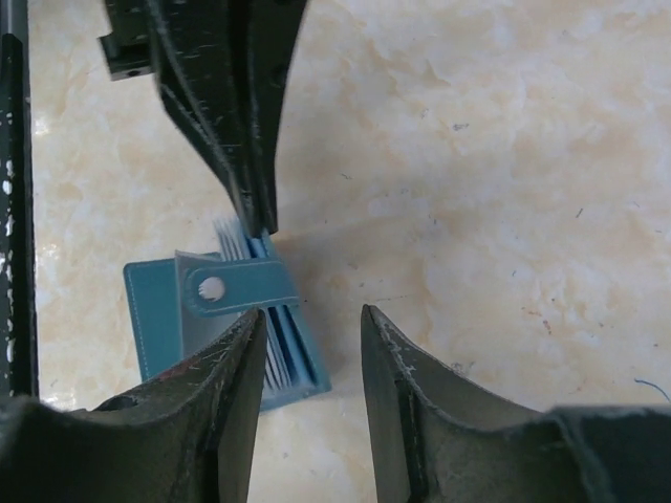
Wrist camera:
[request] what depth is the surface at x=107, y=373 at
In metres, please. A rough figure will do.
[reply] 0.29
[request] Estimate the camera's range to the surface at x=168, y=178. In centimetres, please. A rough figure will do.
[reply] 32
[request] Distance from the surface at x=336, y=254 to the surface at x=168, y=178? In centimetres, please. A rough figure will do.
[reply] 13
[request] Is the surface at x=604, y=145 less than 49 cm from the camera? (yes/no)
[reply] yes
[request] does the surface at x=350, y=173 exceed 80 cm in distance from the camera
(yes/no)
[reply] no
